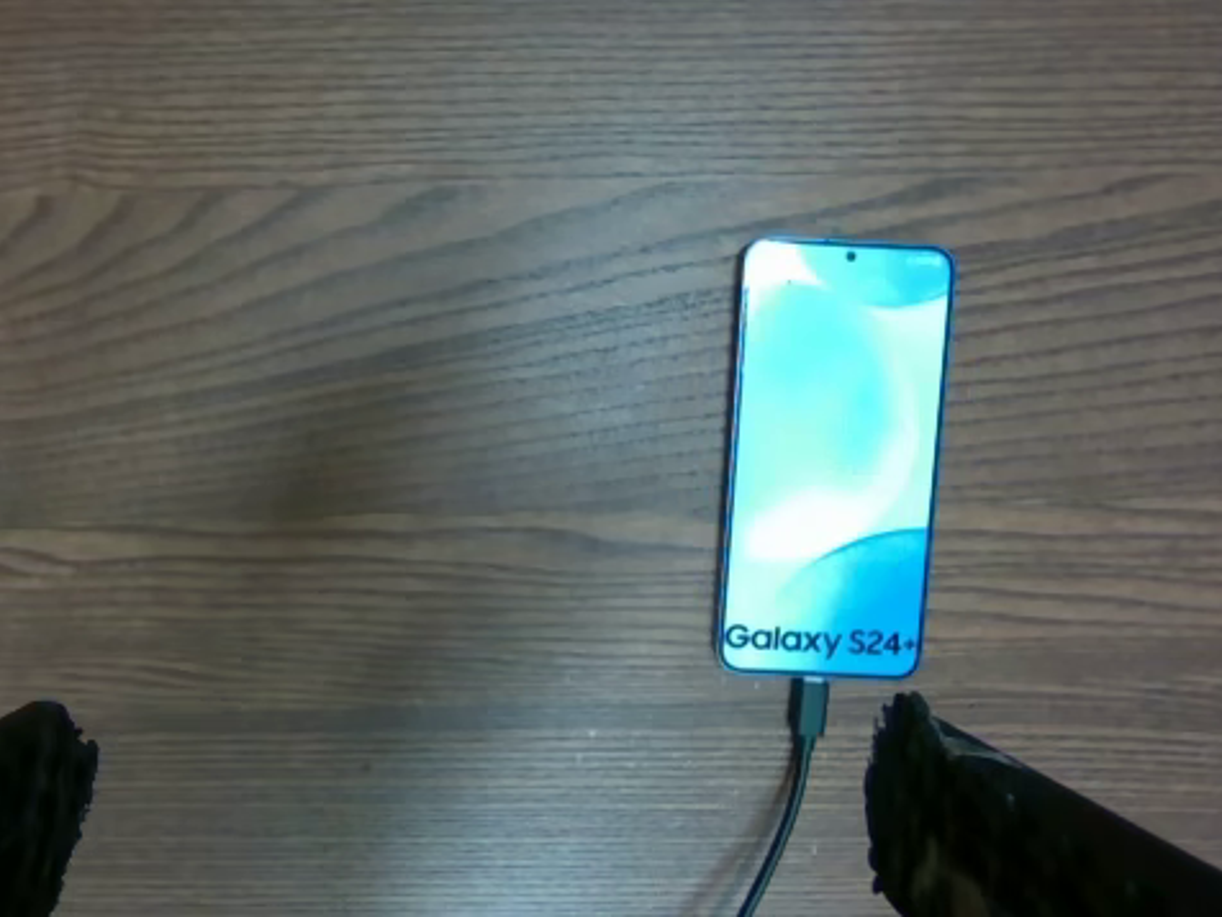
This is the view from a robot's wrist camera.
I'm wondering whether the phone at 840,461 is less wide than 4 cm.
no

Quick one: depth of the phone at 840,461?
11.8 in

